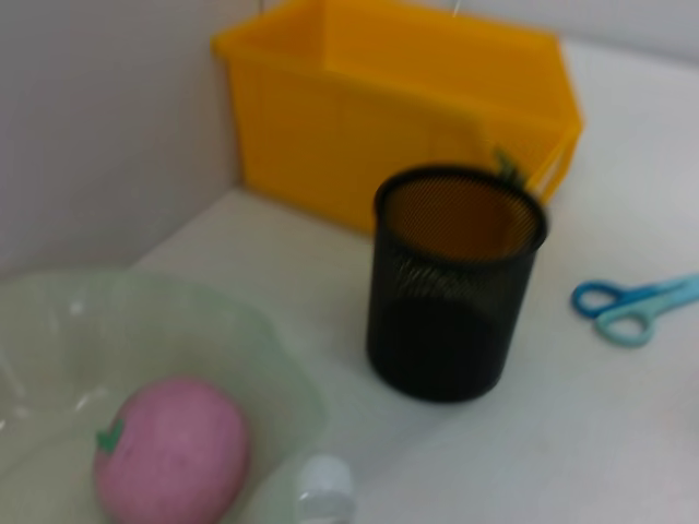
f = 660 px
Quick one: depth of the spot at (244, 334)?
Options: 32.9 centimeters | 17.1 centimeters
32.9 centimeters
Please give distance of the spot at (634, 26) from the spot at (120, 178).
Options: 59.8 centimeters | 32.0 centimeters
59.8 centimeters
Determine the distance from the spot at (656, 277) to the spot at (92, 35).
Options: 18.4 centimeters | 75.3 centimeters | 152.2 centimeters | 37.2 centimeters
37.2 centimeters
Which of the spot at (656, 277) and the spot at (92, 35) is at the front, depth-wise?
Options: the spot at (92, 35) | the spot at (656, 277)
the spot at (92, 35)
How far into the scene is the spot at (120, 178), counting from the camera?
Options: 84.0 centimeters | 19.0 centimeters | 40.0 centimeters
40.0 centimeters
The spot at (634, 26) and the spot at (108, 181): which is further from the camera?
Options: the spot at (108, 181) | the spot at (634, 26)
the spot at (634, 26)
